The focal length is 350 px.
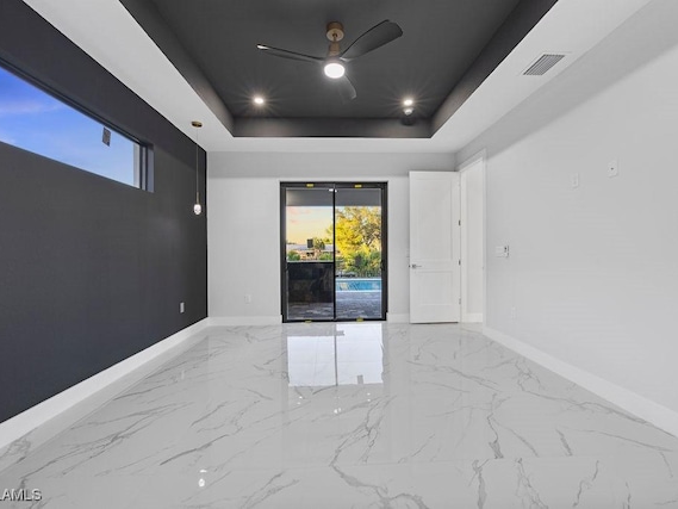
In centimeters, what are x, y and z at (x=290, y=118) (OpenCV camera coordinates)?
(-64, -178, 454)

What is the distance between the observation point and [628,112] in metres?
2.34

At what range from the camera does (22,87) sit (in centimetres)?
220

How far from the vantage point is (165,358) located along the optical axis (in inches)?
141

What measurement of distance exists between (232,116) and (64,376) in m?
3.36

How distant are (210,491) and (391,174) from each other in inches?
180

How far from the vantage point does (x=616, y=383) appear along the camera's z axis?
8.01 feet

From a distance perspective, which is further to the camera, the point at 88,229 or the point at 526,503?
the point at 88,229

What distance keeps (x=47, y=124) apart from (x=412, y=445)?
311 centimetres

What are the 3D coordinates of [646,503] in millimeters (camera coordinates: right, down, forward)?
(1324, 1072, 1490)

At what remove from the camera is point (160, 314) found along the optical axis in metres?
3.78

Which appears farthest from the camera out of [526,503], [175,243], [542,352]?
[175,243]

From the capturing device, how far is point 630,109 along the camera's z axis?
7.60 feet

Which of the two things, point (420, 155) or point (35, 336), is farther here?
point (420, 155)

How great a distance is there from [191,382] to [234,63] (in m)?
2.93

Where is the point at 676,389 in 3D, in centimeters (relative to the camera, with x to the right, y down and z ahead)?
(199, 80, 205)

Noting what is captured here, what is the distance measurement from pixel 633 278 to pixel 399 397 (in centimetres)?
179

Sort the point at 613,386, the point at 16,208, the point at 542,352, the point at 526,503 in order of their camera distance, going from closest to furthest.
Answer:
the point at 526,503 → the point at 16,208 → the point at 613,386 → the point at 542,352

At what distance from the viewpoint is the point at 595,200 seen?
8.66ft

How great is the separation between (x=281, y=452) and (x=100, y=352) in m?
1.83

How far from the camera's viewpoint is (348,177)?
5.22 metres

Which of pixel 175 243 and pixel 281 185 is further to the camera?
pixel 281 185

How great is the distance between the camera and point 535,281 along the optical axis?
11.0 ft
